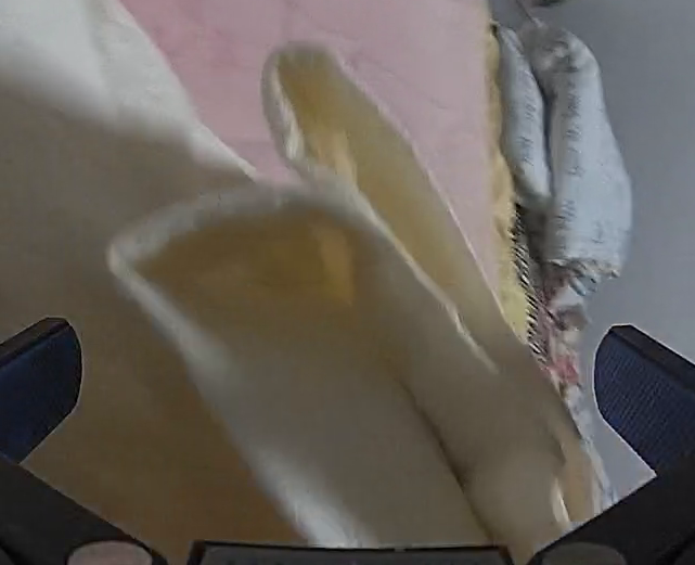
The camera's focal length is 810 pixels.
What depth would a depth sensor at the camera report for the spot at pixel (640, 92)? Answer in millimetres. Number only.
2132

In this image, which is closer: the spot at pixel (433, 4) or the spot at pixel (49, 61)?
spot at pixel (49, 61)

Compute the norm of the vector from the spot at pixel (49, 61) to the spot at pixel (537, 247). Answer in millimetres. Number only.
979

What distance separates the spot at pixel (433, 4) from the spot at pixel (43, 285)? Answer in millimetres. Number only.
525

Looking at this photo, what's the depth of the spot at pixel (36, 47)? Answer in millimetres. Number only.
168

